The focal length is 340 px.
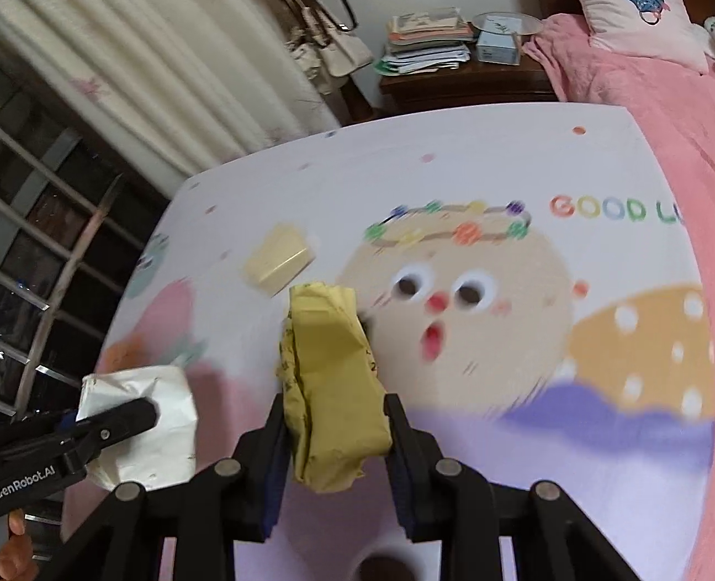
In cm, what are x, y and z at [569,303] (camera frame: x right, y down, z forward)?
(13.2, 0.6, 18.1)

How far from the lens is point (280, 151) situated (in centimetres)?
41.7

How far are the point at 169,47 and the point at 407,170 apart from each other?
20.16 inches

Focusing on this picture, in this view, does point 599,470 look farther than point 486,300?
No

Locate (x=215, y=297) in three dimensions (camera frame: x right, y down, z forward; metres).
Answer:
(-0.142, 0.006, 0.320)

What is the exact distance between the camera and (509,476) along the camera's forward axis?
148mm

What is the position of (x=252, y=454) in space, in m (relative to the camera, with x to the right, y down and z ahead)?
(-0.028, 0.044, 0.081)

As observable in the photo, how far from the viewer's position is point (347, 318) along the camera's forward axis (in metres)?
0.114

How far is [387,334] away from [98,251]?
0.684 m

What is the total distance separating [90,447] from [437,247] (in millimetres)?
244

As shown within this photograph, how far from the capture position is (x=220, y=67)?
1.701ft

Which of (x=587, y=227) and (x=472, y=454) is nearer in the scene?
(x=472, y=454)

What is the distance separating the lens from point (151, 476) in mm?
147

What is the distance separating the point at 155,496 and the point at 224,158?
0.634 m

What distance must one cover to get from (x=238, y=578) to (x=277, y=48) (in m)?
0.849

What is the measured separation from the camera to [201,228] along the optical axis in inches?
15.96

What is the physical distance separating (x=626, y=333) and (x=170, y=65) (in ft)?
2.312

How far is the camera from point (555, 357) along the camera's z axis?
0.170m

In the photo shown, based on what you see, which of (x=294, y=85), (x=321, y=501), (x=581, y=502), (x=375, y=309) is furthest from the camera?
(x=294, y=85)

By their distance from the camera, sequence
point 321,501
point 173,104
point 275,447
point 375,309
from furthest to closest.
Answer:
point 173,104, point 375,309, point 321,501, point 275,447

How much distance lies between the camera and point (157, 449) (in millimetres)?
151

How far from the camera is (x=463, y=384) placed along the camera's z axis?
0.610ft

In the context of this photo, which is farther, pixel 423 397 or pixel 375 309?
pixel 375 309
